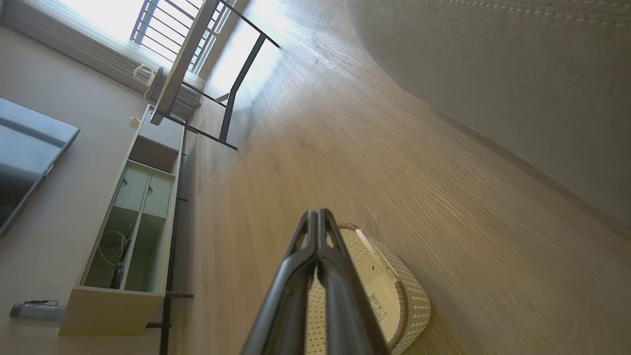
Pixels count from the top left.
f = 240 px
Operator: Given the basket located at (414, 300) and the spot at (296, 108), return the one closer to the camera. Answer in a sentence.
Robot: It's the basket located at (414, 300).
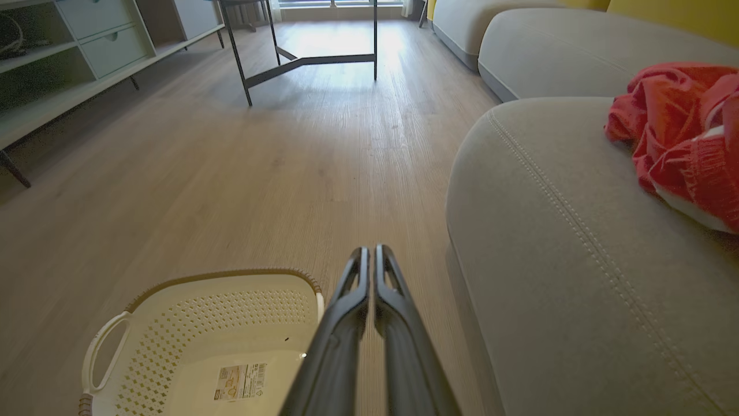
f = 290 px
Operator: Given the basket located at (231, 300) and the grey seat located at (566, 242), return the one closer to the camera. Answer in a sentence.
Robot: It's the grey seat.
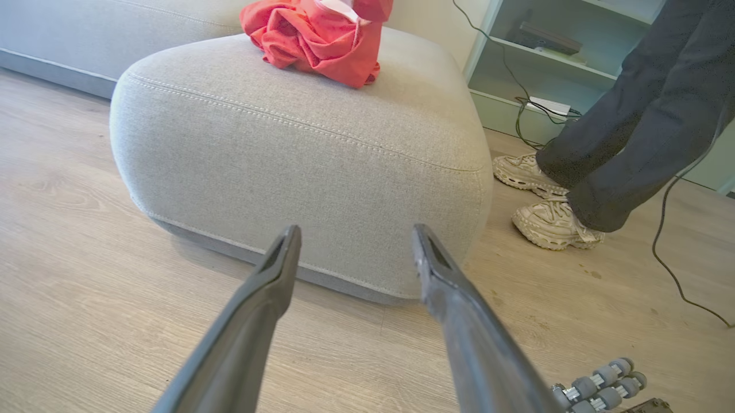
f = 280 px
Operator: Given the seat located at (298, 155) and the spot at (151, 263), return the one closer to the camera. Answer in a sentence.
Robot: It's the seat located at (298, 155).
